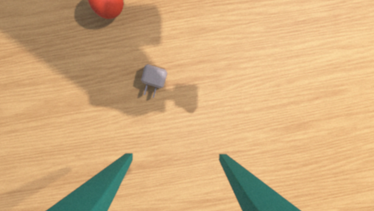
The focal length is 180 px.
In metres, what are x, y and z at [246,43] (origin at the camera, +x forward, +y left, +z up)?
(0.257, -0.082, 0.085)

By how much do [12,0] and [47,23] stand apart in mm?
46

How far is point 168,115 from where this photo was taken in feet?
0.86

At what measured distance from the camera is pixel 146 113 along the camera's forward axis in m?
0.26

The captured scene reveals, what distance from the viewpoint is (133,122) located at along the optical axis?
0.26 m

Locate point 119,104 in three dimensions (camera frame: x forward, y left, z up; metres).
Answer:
(0.255, 0.099, 0.001)

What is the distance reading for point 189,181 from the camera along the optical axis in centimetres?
27.9

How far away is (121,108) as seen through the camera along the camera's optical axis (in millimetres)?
256

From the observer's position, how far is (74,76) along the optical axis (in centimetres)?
24.5

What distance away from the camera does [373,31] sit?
26.8cm

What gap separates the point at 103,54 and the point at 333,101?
34.0cm

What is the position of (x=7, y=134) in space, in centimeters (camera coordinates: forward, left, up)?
(24.8, 26.2, -4.3)

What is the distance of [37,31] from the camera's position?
9.21 inches

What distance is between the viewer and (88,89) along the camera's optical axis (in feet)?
0.82

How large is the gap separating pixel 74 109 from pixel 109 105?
0.163 ft
